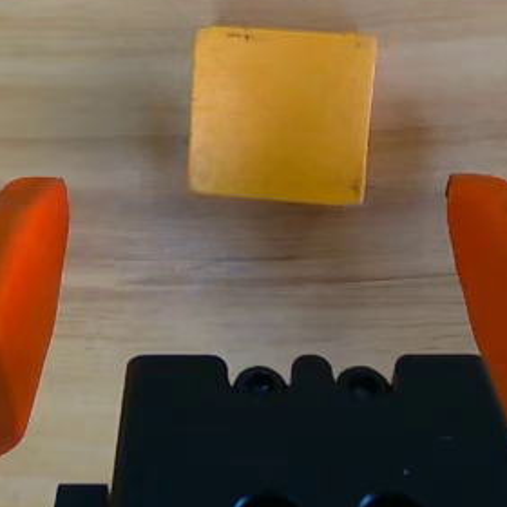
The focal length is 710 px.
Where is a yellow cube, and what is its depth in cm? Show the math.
Pixel: (279, 124)
Edges: (193, 111), (368, 120)
Span in pixels = √((368 − 193)² + (120 − 111)²) = 175 px
Physical span ≈ 3.9 cm
Depth = focal length × physical span ÷ span in pixels = 710 × 3.9 ÷ 175 = 15.8 cm
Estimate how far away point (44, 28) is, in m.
0.20
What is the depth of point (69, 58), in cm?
20.1
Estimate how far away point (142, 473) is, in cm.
7.0
